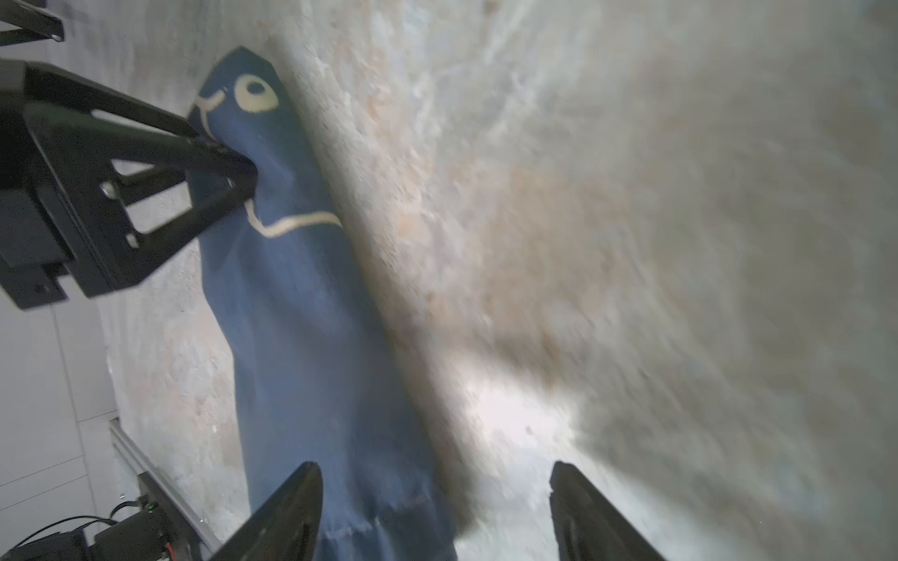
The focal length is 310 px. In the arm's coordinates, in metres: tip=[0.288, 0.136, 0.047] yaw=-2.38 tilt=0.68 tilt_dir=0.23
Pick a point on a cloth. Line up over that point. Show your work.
Cloth: at (322, 400)
Where the gripper would land: (491, 419)
Error right in the image ~ -0.061 m
Error up in the image ~ 0.003 m
Image right, in the arm's axes = (cos(yaw), sin(yaw)) = (cos(-2.38), sin(-2.38)) = (-0.724, -0.690)
Image up, in the arm's axes = (-sin(yaw), cos(yaw)) = (0.690, -0.724)
Move = error right * image right + error up * image up = -0.061 * (-0.724, -0.690) + 0.003 * (0.690, -0.724) = (0.046, 0.040) m
Goal = tip + move = (0.288, 0.136) + (0.046, 0.040) = (0.334, 0.176) m
Distance to move = sqrt(0.046**2 + 0.040**2) = 0.061 m
Already lined up (within 0.02 m)? 0.061 >= 0.02, so no
